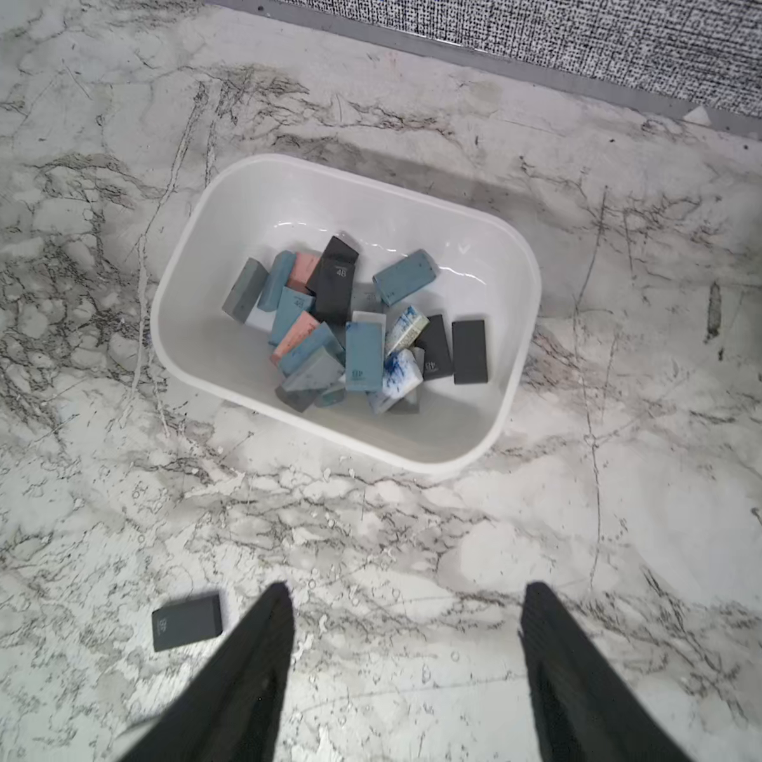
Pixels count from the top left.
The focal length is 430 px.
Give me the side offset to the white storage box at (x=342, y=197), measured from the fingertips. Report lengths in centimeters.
5.3 cm left
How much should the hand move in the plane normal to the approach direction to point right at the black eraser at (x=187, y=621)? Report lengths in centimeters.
15.9 cm left and 19.6 cm down
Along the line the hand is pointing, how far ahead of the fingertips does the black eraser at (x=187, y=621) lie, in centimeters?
around 13.2 cm
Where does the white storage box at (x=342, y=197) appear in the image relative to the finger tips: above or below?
above
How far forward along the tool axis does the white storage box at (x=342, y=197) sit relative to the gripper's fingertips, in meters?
around 0.280 m
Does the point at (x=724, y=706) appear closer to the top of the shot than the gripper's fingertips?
no
